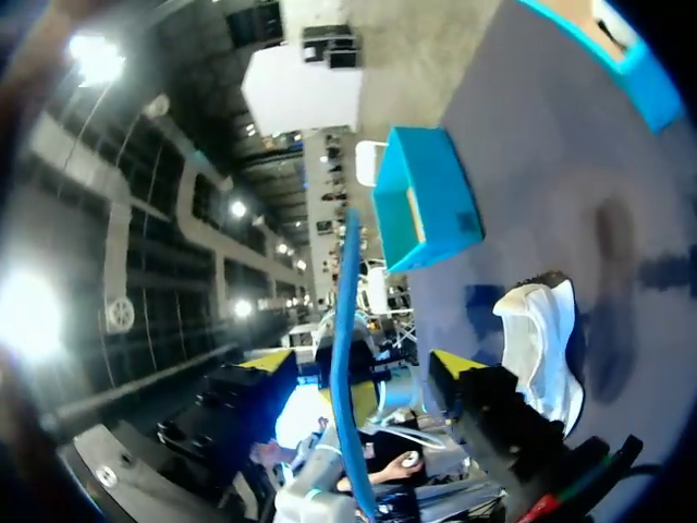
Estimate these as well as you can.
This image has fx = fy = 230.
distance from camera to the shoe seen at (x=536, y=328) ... 225 millimeters
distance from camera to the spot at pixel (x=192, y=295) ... 4647 millimeters
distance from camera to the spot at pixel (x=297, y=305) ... 7387 millimeters
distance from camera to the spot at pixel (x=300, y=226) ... 7452 millimeters
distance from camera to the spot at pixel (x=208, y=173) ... 5137 millimeters
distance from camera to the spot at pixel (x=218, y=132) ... 5004 millimeters
